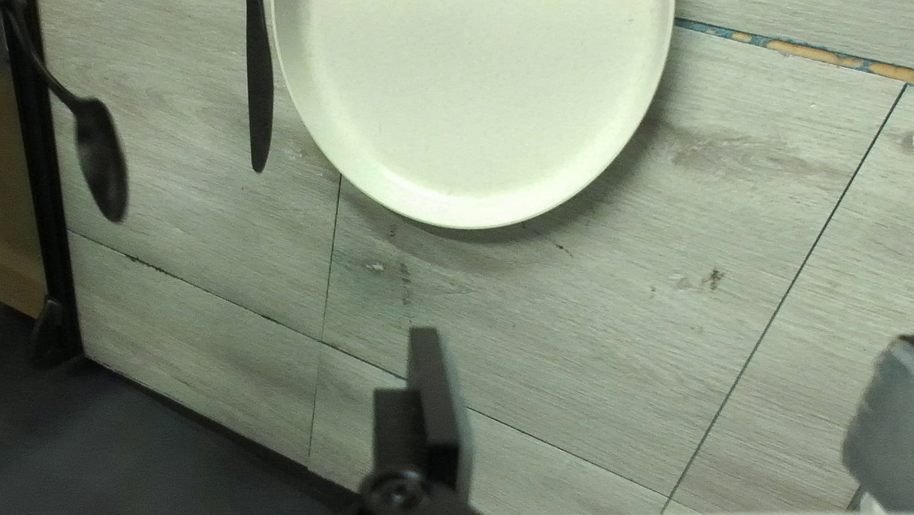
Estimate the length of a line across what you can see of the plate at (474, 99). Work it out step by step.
Actual size: about 22.9 cm
Edge pixels: (300, 114), (644, 114)
Size in pixels = 644 - 300 = 344 px
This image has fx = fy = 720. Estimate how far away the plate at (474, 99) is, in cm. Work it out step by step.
Distance from the camera = focal length * actual size / size in pixels = 720 * 22.9 / 344 = 47.9 cm
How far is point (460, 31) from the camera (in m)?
0.45
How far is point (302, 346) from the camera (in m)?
0.66
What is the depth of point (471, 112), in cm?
47.0
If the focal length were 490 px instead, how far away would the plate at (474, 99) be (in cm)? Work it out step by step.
Distance from the camera = focal length * actual size / size in pixels = 490 * 22.9 / 344 = 32.6 cm
